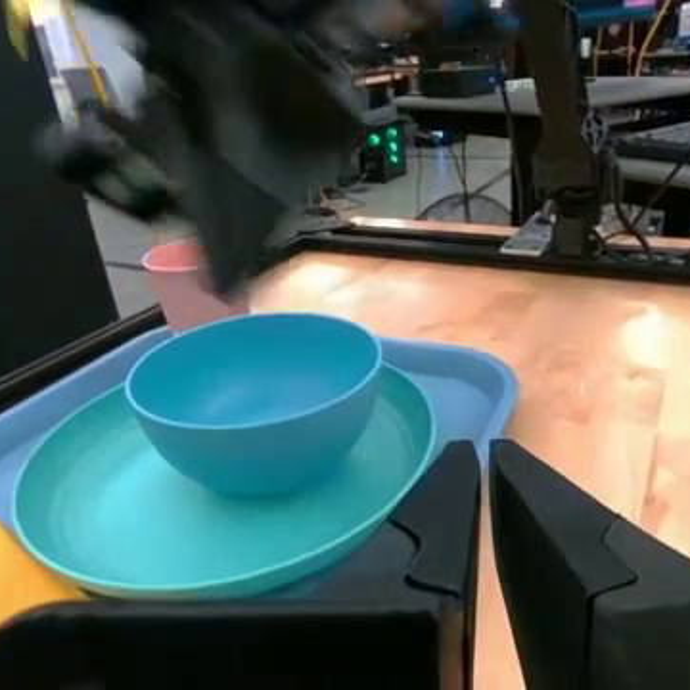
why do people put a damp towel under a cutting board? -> it keeps the board from sliding around while you chop.
If I wanted my jaws lined up with the teal bowl at (x=253, y=399), how far would I slide sideways? -> Left by 12.5 centimetres.
How far does the hand need to go straight ahead to be even with the teal plate at (x=89, y=518)? -> About 21.1 centimetres.
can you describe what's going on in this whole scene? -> some colorful dishes are gathered on a blue tray on a light wooden table, with dark gripper jaws in the foreground. a blurry dark robot arm or gripper is over the dishes. behind the table there's a cluttered workspace with desks, cables and some green lights.
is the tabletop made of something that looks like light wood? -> yes, it looks like light wood.
State whether the teal plate at (x=89, y=518) appears left or right of the gripper. -> Left.
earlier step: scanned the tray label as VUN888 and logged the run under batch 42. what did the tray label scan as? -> it scanned as VUN888.
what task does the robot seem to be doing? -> it seems to be arranging or stacking dishes on a tray.
What's the z-distance of the teal bowl at (x=253, y=399) from the camera? -> About 43.2 centimetres.
